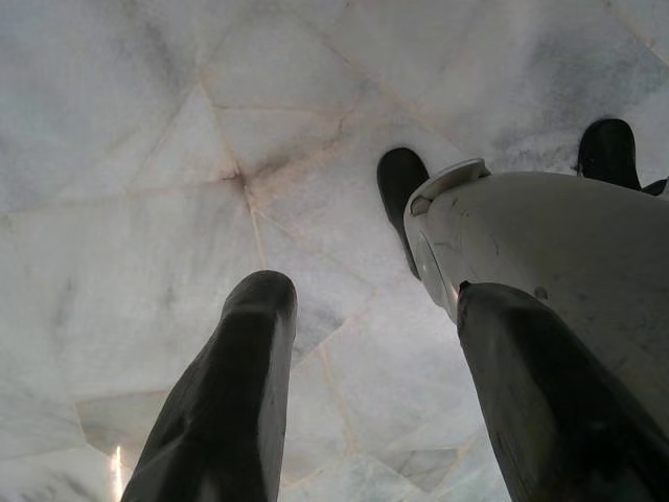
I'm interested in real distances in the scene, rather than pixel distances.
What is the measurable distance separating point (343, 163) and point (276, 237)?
0.15 m

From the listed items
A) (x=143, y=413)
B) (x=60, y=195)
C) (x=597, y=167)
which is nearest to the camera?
(x=597, y=167)

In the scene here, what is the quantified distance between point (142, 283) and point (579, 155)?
67.5 centimetres

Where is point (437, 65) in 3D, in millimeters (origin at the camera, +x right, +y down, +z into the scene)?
(134, -247, 562)

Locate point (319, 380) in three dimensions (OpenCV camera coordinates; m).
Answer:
(-0.030, 0.212, 0.680)

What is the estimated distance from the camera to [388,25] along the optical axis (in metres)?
0.55

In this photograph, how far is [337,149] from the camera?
593 millimetres

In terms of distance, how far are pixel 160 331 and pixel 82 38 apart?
1.432 ft

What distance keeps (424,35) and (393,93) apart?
3.28 inches

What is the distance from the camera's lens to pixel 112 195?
0.62 metres

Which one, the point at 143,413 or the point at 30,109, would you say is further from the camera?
the point at 143,413

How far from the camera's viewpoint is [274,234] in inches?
24.67

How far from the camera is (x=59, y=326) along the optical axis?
26.68 inches

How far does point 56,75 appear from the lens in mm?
580

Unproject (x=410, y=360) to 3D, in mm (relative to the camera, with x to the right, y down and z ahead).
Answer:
(115, 176, 665)

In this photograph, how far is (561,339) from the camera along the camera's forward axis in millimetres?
70

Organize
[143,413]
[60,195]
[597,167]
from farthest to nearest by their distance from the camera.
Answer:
1. [143,413]
2. [60,195]
3. [597,167]

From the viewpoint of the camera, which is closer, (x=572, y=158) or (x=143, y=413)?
(x=572, y=158)

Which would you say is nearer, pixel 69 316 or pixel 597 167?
pixel 597 167

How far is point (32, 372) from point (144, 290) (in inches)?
10.12

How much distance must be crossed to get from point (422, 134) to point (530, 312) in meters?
0.54

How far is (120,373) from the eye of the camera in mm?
696

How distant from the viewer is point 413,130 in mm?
584
